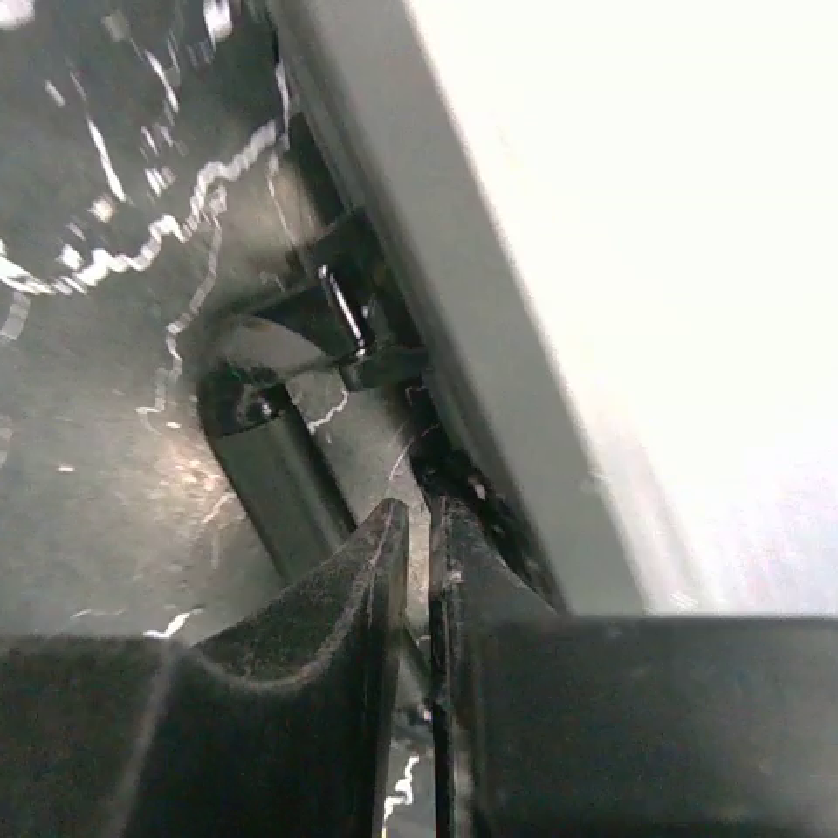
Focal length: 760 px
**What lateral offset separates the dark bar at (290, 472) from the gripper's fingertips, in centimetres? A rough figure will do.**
Left by 3 centimetres.

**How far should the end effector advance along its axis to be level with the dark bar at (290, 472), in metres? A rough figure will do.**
0.03 metres.

